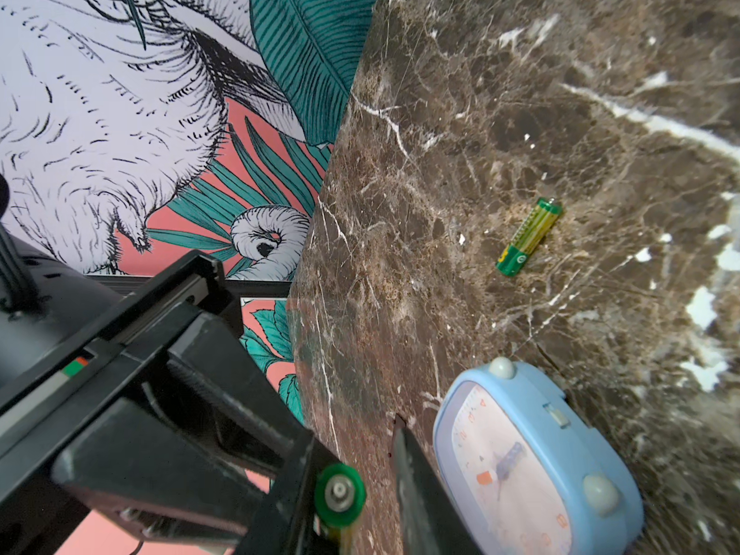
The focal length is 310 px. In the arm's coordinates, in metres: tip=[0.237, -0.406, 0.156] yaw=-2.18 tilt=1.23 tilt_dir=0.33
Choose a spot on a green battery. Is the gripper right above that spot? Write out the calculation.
Green battery: at (537, 224)
Where the gripper would land: (354, 444)
Gap right in the picture: about -0.028 m (measured in the arm's xy plane; from this camera angle, the point appears right of the landing spot)
Gap up in the picture: about 0.084 m
Picture right, in the arm's axes = (cos(yaw), sin(yaw)) = (cos(-2.18), sin(-2.18)) = (-0.572, -0.820)
Picture up, in the arm's axes = (-sin(yaw), cos(yaw)) = (0.820, -0.572)
Move = gap right * picture right + gap up * picture up = -0.028 * (-0.572, -0.820) + 0.084 * (0.820, -0.572) = (0.085, -0.025) m
Goal = tip + move = (0.237, -0.406) + (0.085, -0.025) = (0.322, -0.431) m
Length of the move = sqrt(0.085^2 + (-0.025)^2) = 0.089 m
Lined up (within 0.02 m)? 0.089 >= 0.02, so no
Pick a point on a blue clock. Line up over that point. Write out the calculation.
Blue clock: at (577, 505)
Where the gripper would land: (354, 444)
Gap right in the picture: about 0.005 m
Gap up in the picture: about -0.034 m
Picture right, in the arm's axes = (cos(yaw), sin(yaw)) = (cos(-2.18), sin(-2.18)) = (-0.572, -0.820)
Picture up, in the arm's axes = (-sin(yaw), cos(yaw)) = (0.820, -0.572)
Move = gap right * picture right + gap up * picture up = 0.005 * (-0.572, -0.820) + (-0.034) * (0.820, -0.572) = (-0.031, 0.015) m
Goal = tip + move = (0.237, -0.406) + (-0.031, 0.015) = (0.206, -0.391) m
Length of the move = sqrt((-0.031)^2 + 0.015^2) = 0.034 m
Lined up before moving (within 0.02 m)? 0.034 >= 0.02, so no
